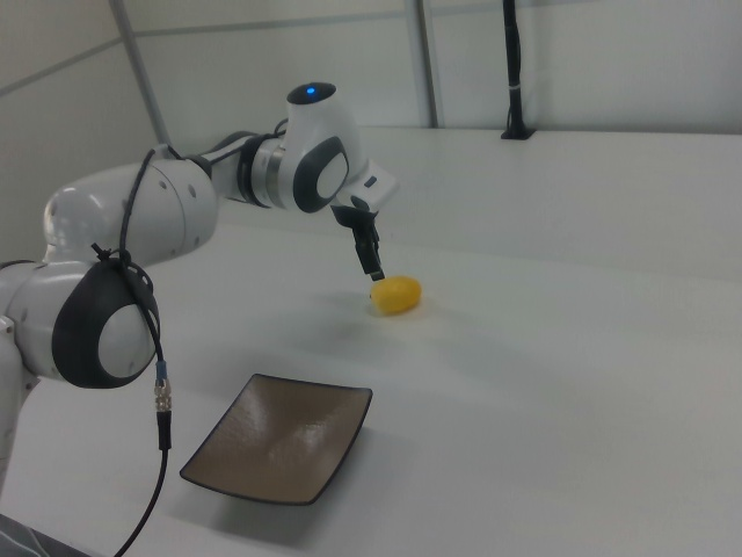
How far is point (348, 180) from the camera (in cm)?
102.6
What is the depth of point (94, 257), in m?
0.66
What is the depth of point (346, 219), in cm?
109.4
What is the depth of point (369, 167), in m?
1.04
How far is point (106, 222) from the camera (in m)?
0.67
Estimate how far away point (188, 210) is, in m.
0.74
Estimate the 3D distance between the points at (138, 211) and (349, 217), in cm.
44.0
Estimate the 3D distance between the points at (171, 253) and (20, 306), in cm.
16.1
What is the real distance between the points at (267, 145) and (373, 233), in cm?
25.3
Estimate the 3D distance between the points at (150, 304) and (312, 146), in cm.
36.2
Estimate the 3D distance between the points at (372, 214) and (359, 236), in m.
0.04
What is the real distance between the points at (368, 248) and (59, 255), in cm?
51.3
